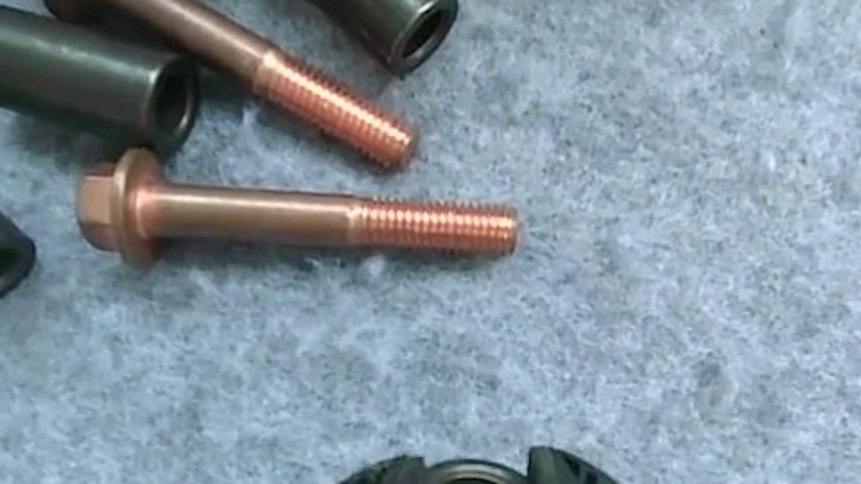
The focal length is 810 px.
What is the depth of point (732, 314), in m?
0.150
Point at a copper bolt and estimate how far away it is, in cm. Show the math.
Pixel: (130, 207)
Opposite edges: (78, 207), (508, 207)
Size in the image = 508 - 78 = 430 px
Real size ~ 7.1 cm
Distance = focal length * real size / size in the image = 810 * 7.1 / 430 = 13.4 cm
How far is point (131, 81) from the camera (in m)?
0.136
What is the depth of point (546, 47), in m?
0.153
